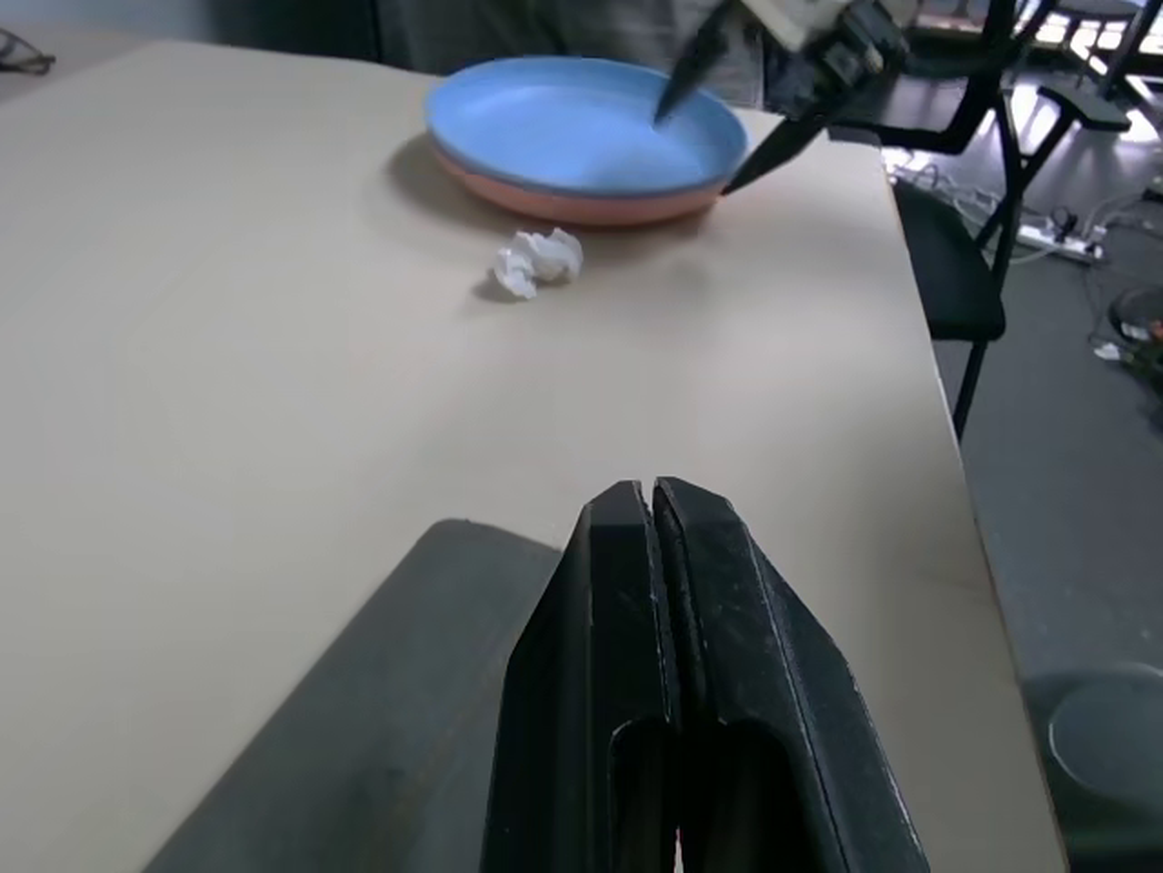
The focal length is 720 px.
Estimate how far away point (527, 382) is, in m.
0.288
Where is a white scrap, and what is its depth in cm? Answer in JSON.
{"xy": [535, 259], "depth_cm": 33.5}
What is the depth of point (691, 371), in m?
0.301
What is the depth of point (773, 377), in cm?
30.3
